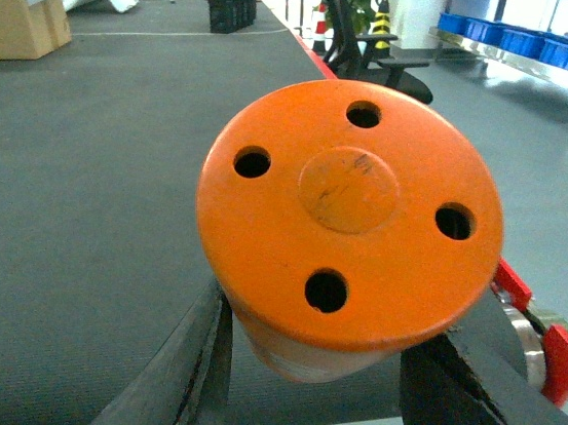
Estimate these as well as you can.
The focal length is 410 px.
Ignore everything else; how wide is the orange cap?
About 1.9 inches.

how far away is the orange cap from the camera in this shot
About 2.5 inches.

